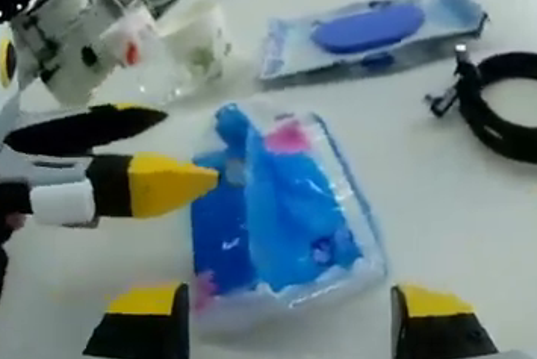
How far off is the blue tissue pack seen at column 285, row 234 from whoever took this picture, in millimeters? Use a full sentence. The depth of the blue tissue pack seen at column 285, row 234 is 155 mm.
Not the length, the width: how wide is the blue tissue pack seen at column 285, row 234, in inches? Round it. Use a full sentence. The physical width of the blue tissue pack seen at column 285, row 234 comes out to 4 in.
